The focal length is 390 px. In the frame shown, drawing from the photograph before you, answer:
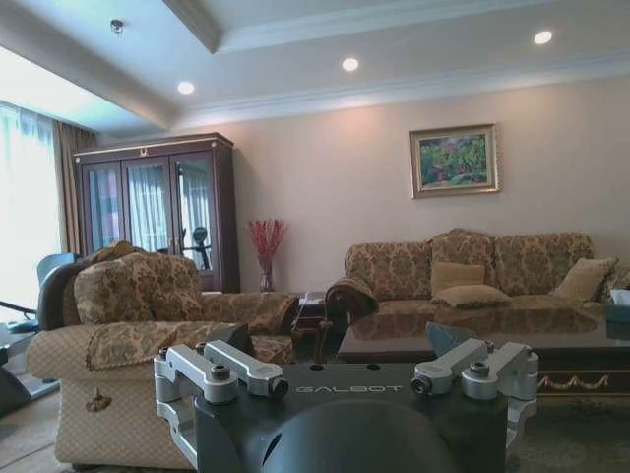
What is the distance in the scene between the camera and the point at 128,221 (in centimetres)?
373.6

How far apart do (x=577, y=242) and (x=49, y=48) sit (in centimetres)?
418.6

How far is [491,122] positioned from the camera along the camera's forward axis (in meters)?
3.555

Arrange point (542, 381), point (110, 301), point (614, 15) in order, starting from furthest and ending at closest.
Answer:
1. point (614, 15)
2. point (110, 301)
3. point (542, 381)

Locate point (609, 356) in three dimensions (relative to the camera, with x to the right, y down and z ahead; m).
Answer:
(1.129, 0.443, 1.482)

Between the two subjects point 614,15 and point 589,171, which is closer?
point 614,15

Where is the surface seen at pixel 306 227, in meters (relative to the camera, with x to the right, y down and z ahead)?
(-0.098, -0.139, 3.829)

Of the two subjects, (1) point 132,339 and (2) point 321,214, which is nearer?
(1) point 132,339

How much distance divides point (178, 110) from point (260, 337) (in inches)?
113.80

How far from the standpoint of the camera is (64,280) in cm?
172.2

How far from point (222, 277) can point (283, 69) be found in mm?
1909

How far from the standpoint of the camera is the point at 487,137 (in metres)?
3.536

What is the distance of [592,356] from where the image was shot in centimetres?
149.4

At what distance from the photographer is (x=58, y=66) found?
269.0cm

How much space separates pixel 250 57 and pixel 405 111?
1.517 m

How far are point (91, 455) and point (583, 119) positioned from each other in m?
4.290

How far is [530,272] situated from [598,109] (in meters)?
1.625

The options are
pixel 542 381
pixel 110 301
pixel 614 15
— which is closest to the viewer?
pixel 542 381

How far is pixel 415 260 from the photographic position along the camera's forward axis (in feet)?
11.045

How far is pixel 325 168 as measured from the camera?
380.9 centimetres

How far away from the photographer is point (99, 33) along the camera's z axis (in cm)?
262.1

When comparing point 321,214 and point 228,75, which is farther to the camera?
point 321,214

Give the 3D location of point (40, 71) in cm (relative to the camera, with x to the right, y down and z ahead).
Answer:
(-189.2, -116.5, 264.3)
